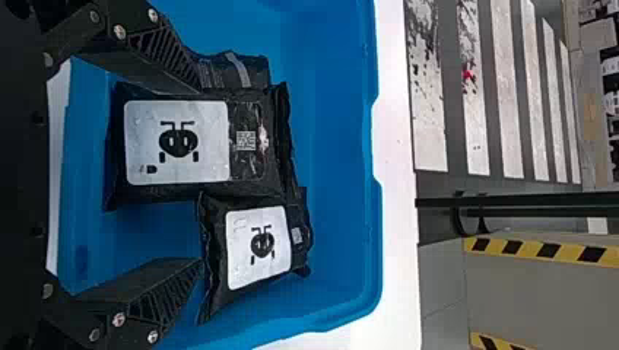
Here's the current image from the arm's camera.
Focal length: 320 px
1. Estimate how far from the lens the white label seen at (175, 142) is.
0.195 metres
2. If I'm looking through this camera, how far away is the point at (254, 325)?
0.217 metres
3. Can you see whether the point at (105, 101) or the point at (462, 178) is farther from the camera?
The point at (462, 178)
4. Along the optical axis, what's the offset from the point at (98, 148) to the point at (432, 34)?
1.968 metres
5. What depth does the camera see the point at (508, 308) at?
1.970 metres
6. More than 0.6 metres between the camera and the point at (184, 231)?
No
